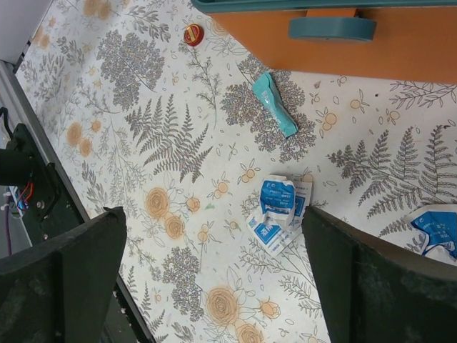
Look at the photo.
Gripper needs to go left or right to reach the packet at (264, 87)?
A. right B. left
A.

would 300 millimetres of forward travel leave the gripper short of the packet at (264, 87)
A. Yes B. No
B.

